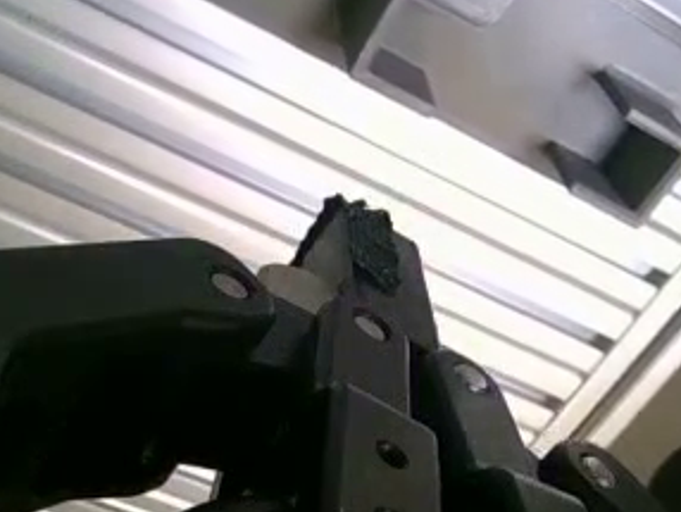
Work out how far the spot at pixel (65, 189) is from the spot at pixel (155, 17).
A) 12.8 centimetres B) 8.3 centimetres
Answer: B
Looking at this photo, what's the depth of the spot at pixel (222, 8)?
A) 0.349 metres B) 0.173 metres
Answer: A
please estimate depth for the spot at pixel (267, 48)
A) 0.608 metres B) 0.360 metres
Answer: B
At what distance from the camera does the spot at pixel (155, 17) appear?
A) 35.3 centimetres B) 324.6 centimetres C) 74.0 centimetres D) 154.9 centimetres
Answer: A
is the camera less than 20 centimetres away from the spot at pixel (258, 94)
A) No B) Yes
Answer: A
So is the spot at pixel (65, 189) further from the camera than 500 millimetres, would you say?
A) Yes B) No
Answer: B
